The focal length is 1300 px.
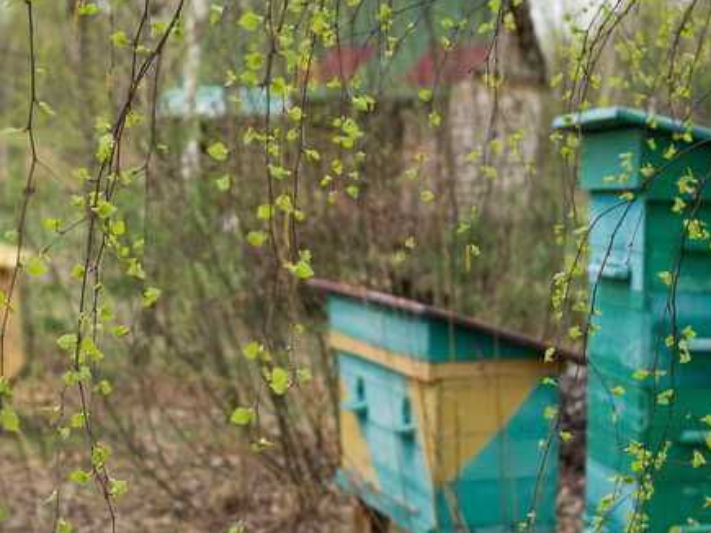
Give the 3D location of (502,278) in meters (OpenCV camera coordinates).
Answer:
(0.86, 0.07, 7.65)

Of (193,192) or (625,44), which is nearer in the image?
(625,44)

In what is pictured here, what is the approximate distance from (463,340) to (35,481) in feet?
15.1

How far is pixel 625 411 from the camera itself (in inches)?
184

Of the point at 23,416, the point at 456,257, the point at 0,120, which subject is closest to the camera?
the point at 456,257

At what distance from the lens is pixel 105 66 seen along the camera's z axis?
8.47 metres

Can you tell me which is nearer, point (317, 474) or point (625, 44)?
point (625, 44)

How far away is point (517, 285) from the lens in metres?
7.61

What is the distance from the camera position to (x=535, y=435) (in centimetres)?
552

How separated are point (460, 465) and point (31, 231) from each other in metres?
5.33

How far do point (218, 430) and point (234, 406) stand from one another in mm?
307

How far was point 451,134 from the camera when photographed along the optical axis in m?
7.60

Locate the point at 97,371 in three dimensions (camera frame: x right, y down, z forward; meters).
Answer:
(-1.59, 0.65, 7.95)

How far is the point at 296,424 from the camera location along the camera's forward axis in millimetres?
7684

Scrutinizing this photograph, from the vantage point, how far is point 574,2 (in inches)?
313

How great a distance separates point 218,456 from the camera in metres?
8.98

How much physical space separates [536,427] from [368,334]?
0.88 meters

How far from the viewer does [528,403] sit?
5460mm

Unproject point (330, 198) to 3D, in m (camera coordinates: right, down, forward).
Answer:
(-0.06, -0.15, 2.91)

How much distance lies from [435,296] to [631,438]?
258cm

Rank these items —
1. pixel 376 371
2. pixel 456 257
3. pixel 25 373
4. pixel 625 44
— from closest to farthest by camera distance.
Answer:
pixel 625 44 → pixel 376 371 → pixel 456 257 → pixel 25 373

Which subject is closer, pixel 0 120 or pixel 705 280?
pixel 705 280

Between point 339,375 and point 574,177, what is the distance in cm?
327
